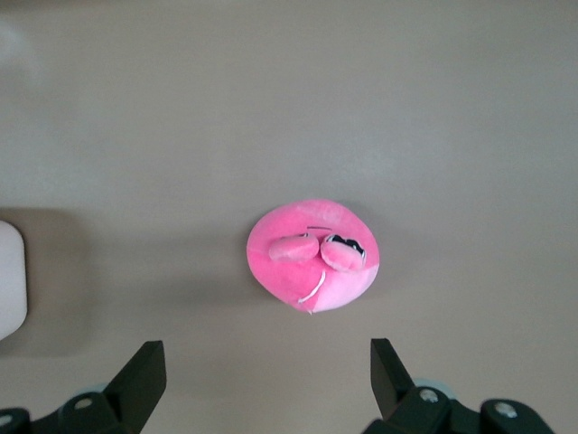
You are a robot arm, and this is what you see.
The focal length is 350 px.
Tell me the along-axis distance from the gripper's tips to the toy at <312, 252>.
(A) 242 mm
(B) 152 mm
(A) 242 mm

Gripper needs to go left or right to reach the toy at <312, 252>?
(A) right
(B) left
(A) right

